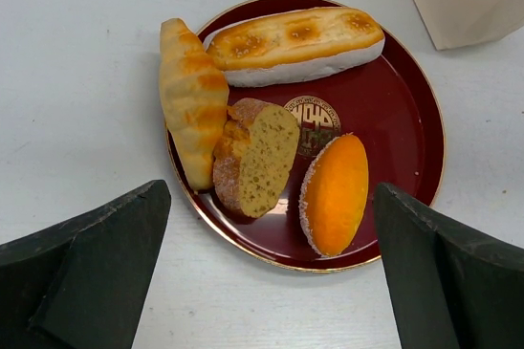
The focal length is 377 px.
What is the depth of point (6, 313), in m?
0.063
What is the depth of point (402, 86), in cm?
45.4
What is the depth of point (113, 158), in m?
0.353
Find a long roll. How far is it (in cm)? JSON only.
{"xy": [295, 40], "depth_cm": 38.5}
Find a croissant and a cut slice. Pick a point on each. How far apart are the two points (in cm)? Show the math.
Croissant: pixel (192, 97), depth: about 30.8 cm
Cut slice: pixel (262, 158), depth: about 34.5 cm
Offset in the image plane: about 7.5 cm
Depth offset = 34.5 - 30.8 = 3.7 cm
Distance = sqrt(offset in the image plane^2 + depth offset^2) = sqrt(7.5^2 + 3.7^2) = 8.4 cm
